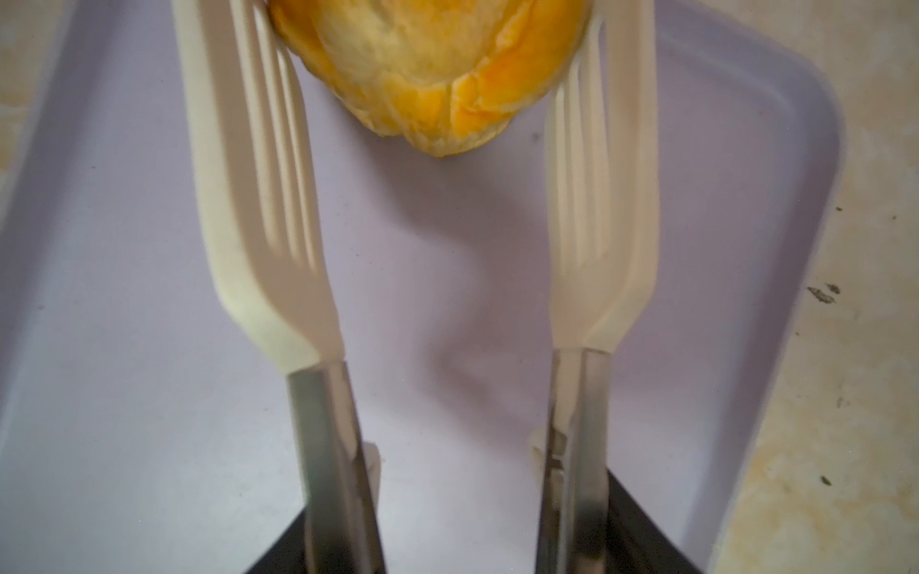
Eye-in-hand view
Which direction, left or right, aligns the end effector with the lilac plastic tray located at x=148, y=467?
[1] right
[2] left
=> 2
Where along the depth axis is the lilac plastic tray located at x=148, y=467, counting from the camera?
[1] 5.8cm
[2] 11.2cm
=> 2
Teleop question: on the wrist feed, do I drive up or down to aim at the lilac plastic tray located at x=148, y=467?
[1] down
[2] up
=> 1
